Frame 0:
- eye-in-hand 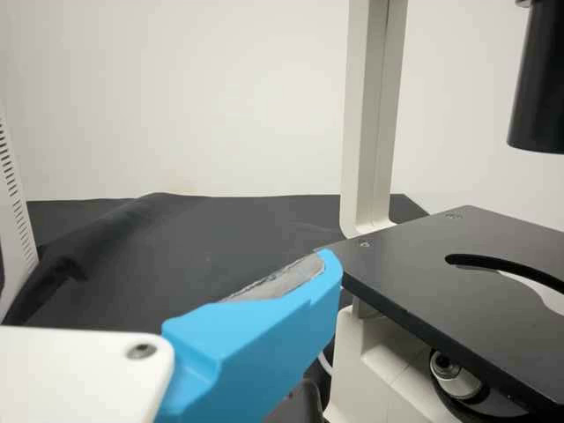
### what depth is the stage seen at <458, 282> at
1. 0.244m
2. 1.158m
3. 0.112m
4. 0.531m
1.

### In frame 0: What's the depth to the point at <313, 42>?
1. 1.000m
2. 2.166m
1.

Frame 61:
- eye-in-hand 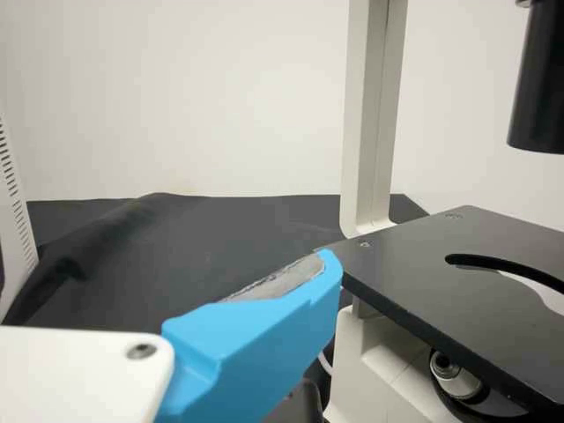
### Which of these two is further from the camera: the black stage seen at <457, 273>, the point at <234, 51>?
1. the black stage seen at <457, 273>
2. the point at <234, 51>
2.

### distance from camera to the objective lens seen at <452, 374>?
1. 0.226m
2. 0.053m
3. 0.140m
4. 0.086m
1.

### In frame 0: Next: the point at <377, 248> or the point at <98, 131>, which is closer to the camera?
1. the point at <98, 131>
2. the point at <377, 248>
2.

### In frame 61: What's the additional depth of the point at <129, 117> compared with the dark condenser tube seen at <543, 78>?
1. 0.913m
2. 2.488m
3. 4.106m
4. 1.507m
1.

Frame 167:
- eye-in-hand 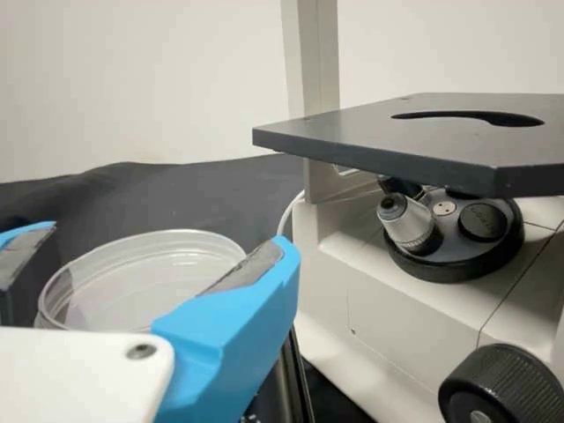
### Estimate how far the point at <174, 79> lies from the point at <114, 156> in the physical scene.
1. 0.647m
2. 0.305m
2.

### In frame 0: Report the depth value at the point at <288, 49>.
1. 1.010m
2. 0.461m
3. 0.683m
1.

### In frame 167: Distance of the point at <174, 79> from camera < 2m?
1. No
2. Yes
2.

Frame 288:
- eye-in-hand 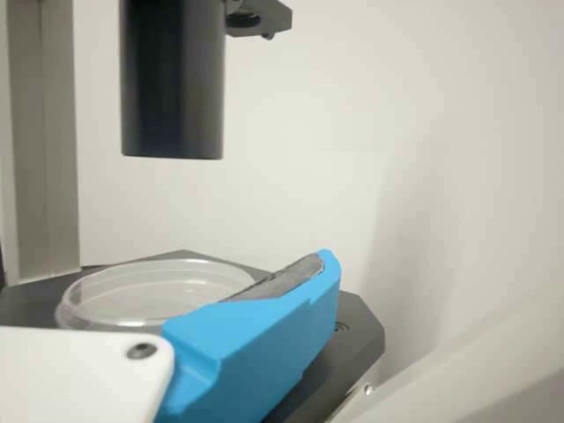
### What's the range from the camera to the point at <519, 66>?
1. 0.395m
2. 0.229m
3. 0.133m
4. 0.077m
1.

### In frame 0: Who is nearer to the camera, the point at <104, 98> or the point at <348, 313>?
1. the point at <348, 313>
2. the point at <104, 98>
1.

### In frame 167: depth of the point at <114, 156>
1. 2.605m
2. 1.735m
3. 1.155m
3.

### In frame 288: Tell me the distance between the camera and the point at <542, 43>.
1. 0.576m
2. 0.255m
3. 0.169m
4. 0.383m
4.

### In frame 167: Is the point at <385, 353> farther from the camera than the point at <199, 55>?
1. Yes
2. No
2.

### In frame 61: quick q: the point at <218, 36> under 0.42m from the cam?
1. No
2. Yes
1.

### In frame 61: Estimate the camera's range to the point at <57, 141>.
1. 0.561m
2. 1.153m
2.

